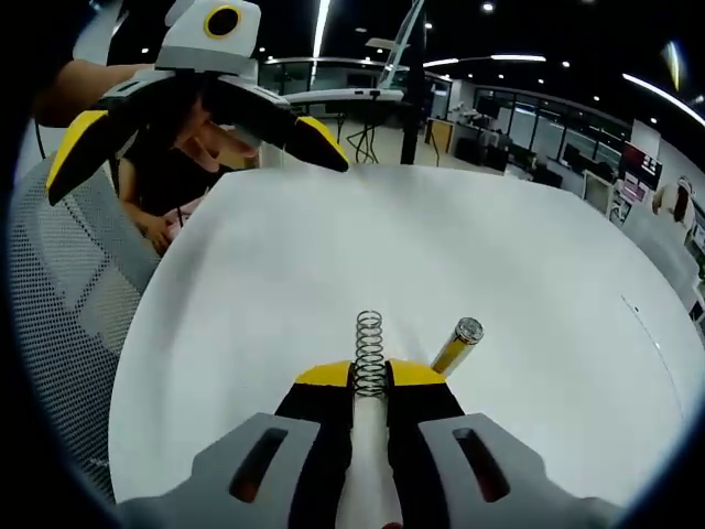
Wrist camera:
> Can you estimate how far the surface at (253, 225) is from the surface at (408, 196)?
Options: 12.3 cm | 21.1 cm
21.1 cm
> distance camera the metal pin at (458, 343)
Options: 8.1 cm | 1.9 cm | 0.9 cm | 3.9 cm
8.1 cm
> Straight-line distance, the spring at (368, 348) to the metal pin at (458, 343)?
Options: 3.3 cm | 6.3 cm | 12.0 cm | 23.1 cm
6.3 cm
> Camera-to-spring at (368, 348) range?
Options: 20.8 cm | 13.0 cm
13.0 cm
